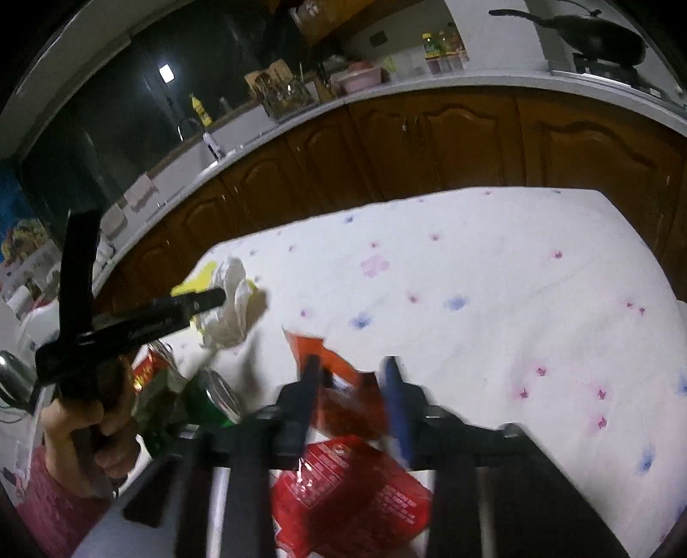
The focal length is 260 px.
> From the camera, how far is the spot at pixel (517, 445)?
Around 6.0 cm
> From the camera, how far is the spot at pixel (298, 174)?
Around 117.0 cm
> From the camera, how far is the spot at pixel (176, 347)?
Around 29.6 cm
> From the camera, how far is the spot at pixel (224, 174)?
Around 102.9 cm
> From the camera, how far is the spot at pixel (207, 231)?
Around 110.0 cm
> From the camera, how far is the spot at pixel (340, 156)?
Around 120.6 cm
